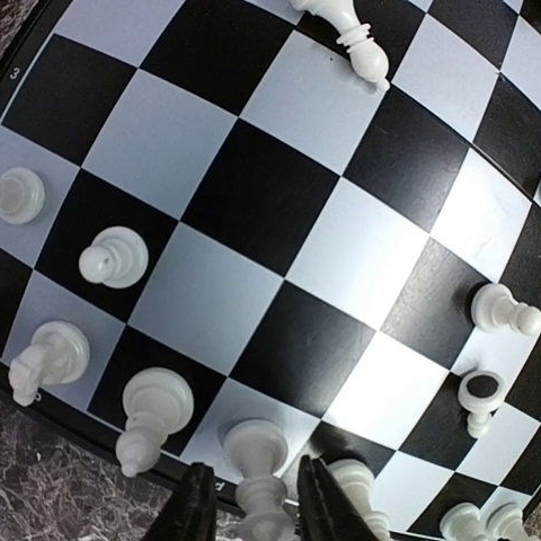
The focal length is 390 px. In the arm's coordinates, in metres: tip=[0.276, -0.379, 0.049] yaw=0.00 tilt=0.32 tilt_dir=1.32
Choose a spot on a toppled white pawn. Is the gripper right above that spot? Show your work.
Toppled white pawn: pixel (14, 194)
Going straight down, the gripper lands at: (257, 477)
Error right in the picture ≈ -0.062 m
Error up in the picture ≈ 0.076 m
Picture right, in the arm's axes = (cos(yaw), sin(yaw)) = (cos(0.00), sin(0.00)) = (1.000, 0.000)
Picture up, in the arm's axes = (-sin(yaw), cos(yaw)) = (0.000, 1.000)
Move = error right × picture right + error up × picture up = -0.062 × (1.000, 0.000) + 0.076 × (0.000, 1.000) = (-0.062, 0.076) m
New position = tip + move = (0.276, -0.379) + (-0.062, 0.076) = (0.214, -0.303) m
Length of the move = √((-0.062)² + 0.076²) = 0.098 m
Lined up (within 0.02 m)? 0.098 ≥ 0.02, so no
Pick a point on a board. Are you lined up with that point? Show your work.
Board: pixel (324, 219)
Going straight down, the gripper lands at: (257, 477)
Error right in the picture ≈ 0.020 m
Error up in the picture ≈ 0.067 m
Picture right, in the arm's axes = (cos(yaw), sin(yaw)) = (cos(0.00), sin(0.00)) = (1.000, 0.000)
Picture up, in the arm's axes = (-sin(yaw), cos(yaw)) = (0.000, 1.000)
Move = error right × picture right + error up × picture up = 0.020 × (1.000, 0.000) + 0.067 × (0.000, 1.000) = (0.020, 0.067) m
New position = tip + move = (0.276, -0.379) + (0.020, 0.067) = (0.296, -0.312) m
Length of the move = √(0.020² + 0.067²) = 0.070 m
Lined up (within 0.02 m)? 0.070 ≥ 0.02, so no
